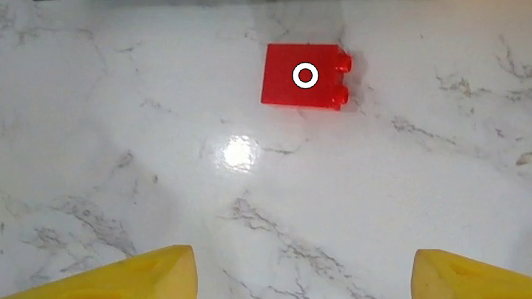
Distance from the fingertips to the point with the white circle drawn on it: 0.125 m.
